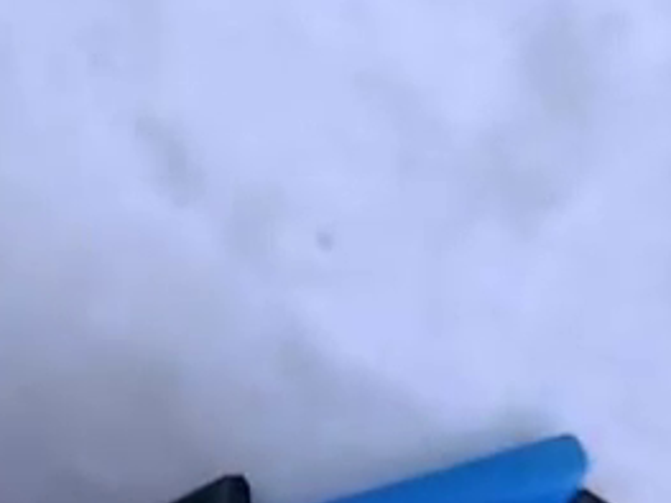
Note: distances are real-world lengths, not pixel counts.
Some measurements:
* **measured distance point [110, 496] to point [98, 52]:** 0.05 metres
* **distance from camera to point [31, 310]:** 0.12 metres
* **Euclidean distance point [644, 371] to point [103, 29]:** 0.06 metres
